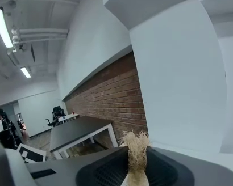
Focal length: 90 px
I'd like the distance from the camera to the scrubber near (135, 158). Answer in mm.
about 84mm
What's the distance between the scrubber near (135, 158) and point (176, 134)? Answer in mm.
about 382mm
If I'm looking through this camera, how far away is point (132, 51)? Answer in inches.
about 25.3in
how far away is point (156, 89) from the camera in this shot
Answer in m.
about 0.389m
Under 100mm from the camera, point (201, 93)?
no
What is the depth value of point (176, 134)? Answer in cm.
about 32.7cm
